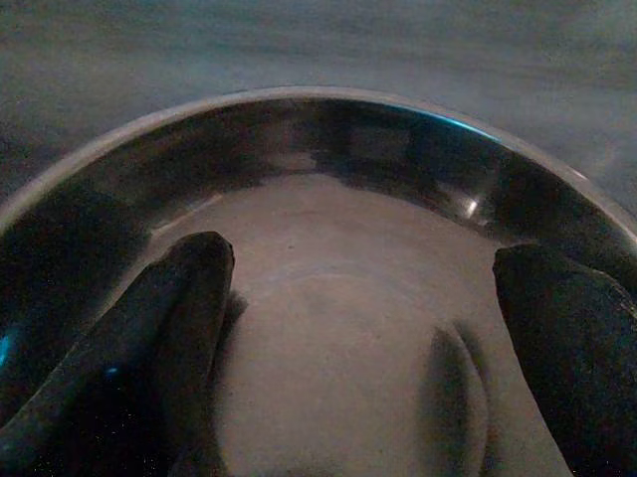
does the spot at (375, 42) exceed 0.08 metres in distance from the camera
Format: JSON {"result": true}
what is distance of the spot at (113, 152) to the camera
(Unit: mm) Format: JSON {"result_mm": 113}
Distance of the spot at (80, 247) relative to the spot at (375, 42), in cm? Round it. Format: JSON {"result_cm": 17}
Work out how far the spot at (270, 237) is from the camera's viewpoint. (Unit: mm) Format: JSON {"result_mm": 127}
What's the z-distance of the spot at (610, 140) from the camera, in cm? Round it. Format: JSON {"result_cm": 16}
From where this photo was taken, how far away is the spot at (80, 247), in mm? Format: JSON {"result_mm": 104}
